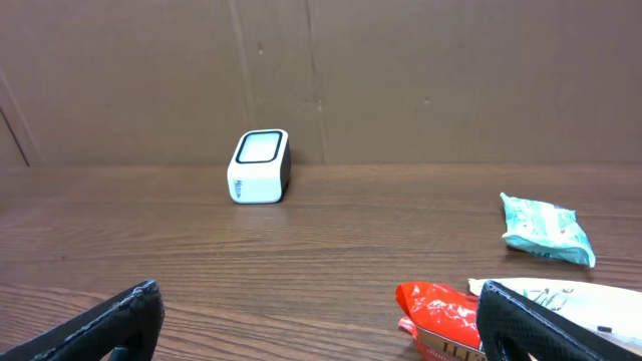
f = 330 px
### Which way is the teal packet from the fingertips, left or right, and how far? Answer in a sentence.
The side-to-side move that centers the gripper on the teal packet is 247 mm right.

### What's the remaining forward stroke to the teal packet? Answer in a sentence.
The approach depth from the fingertips to the teal packet is about 227 mm.

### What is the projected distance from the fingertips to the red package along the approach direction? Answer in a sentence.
For the fingertips to be even with the red package, the arm must advance 109 mm.

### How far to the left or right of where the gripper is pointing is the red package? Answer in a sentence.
The lateral move that lines the hand up with the red package is 91 mm right.

